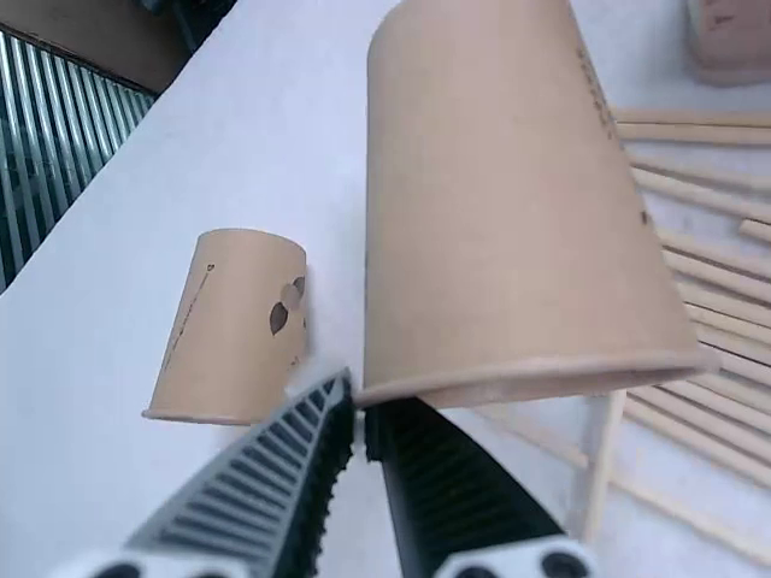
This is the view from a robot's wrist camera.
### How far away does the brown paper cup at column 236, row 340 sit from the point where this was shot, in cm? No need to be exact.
23 centimeters

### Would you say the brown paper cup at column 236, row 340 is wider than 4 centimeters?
yep

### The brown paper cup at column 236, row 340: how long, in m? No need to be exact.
0.08 meters

